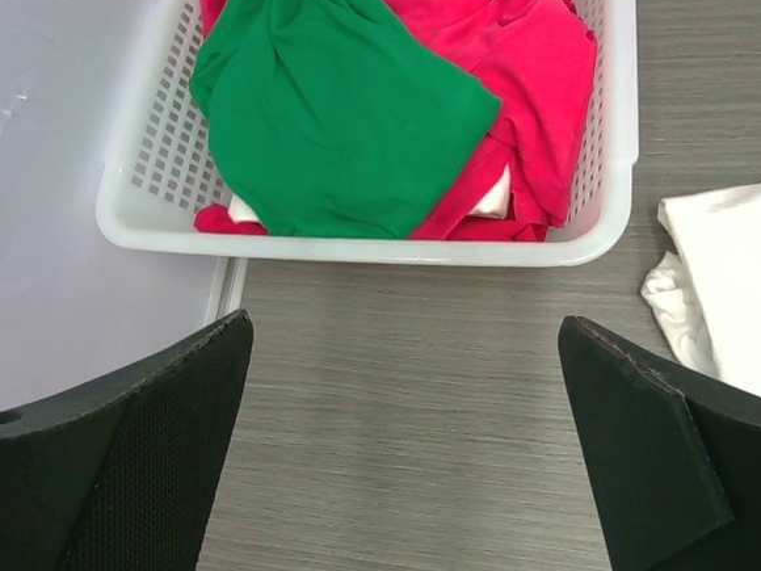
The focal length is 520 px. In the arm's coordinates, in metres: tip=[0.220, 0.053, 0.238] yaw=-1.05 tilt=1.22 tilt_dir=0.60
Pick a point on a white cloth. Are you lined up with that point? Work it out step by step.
White cloth: at (756, 246)
Spot straight below the gripper: (481, 388)
Offset right in the picture: about 0.180 m
Offset up in the picture: about 0.078 m
Picture right, in the arm's axes = (cos(yaw), sin(yaw)) = (cos(-1.05), sin(-1.05)) = (0.498, -0.867)
Picture up, in the arm's axes = (-sin(yaw), cos(yaw)) = (0.867, 0.498)
Move = offset right * picture right + offset up * picture up = 0.180 * (0.498, -0.867) + 0.078 * (0.867, 0.498) = (0.157, -0.117) m
New position = tip + move = (0.220, 0.053) + (0.157, -0.117) = (0.377, -0.064) m
Distance to move = sqrt(0.157^2 + (-0.117)^2) = 0.196 m
Lined up (within 0.02 m)? 0.196 >= 0.02, so no
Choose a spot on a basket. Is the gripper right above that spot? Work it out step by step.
Basket: at (162, 177)
Spot straight below the gripper: (481, 388)
Offset right in the picture: about -0.229 m
Offset up in the picture: about 0.156 m
Picture right, in the arm's axes = (cos(yaw), sin(yaw)) = (cos(-1.05), sin(-1.05)) = (0.498, -0.867)
Picture up, in the arm's axes = (-sin(yaw), cos(yaw)) = (0.867, 0.498)
Move = offset right * picture right + offset up * picture up = -0.229 * (0.498, -0.867) + 0.156 * (0.867, 0.498) = (0.021, 0.276) m
New position = tip + move = (0.220, 0.053) + (0.021, 0.276) = (0.241, 0.329) m
Distance to move = sqrt(0.021^2 + 0.276^2) = 0.277 m
Lined up (within 0.02 m)? 0.277 >= 0.02, so no
